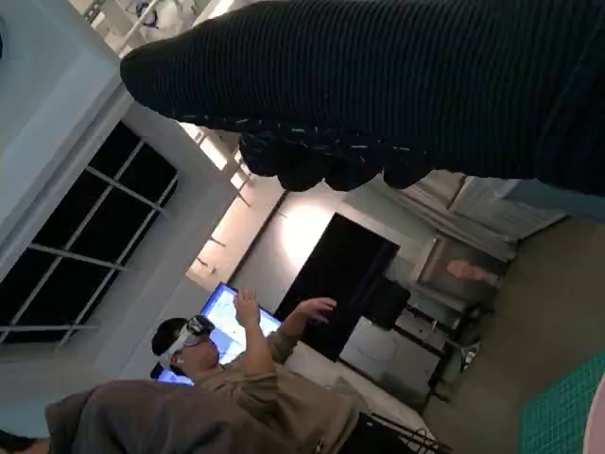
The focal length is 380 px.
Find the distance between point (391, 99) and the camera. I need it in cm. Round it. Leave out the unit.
7

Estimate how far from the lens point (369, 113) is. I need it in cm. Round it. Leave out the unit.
7

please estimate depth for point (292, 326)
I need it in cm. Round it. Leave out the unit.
133

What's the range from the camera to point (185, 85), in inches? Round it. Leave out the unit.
3

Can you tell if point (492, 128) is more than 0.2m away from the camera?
nope

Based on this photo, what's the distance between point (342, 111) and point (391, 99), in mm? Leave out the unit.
10

